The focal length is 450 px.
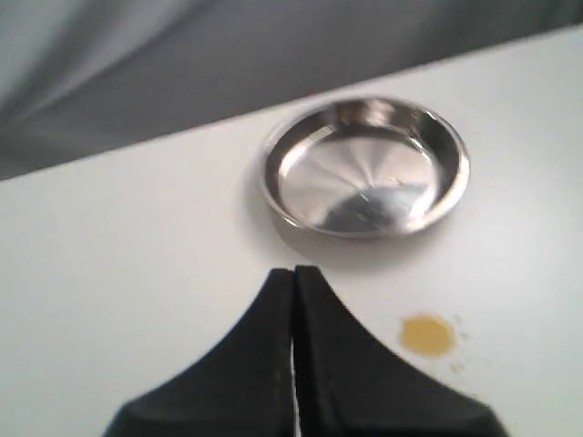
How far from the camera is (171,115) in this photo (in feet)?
3.86

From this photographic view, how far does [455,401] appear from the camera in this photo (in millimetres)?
61

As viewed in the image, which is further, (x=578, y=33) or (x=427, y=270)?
(x=578, y=33)

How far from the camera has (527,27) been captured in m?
1.23

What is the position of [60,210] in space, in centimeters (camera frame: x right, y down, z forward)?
(-28.7, 1.6, 56.7)

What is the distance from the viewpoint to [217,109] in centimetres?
120.6

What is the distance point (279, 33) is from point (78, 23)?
1.461 ft

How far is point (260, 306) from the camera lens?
0.327 feet

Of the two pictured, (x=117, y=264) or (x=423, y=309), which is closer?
(x=423, y=309)

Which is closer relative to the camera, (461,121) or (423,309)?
(423,309)

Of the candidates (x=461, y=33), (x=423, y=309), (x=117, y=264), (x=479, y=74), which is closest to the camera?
(x=423, y=309)

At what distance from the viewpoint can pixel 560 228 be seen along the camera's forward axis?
461 millimetres

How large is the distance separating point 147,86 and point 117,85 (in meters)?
0.07

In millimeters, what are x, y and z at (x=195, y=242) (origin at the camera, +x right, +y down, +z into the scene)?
(-107, 50, 507)

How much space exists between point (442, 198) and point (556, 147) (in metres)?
0.17

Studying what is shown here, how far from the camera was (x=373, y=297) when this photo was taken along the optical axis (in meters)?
0.44

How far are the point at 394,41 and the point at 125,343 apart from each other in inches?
41.62

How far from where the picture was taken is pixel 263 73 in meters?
1.17

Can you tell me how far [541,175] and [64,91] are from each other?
98.0 cm

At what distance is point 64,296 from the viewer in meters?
0.48

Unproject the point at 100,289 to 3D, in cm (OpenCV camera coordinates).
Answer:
(-20.2, 9.8, 48.2)

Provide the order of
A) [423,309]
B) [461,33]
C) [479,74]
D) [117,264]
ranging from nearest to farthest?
[423,309] < [117,264] < [479,74] < [461,33]

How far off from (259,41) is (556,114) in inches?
28.76
